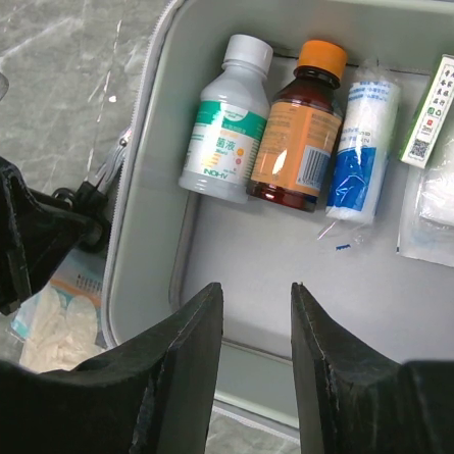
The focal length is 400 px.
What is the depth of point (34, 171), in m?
0.336
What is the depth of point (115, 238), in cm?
22.2
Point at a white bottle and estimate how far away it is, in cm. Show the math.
Pixel: (234, 111)
Edge pixels: (211, 195), (251, 36)
Apparent size = sqrt((251 - 211)^2 + (195 - 36)^2) = 164 px
True size ≈ 9.8 cm
Distance = focal length * true size / apparent size = 400 * 9.8 / 164 = 23.9 cm
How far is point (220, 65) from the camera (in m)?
0.258
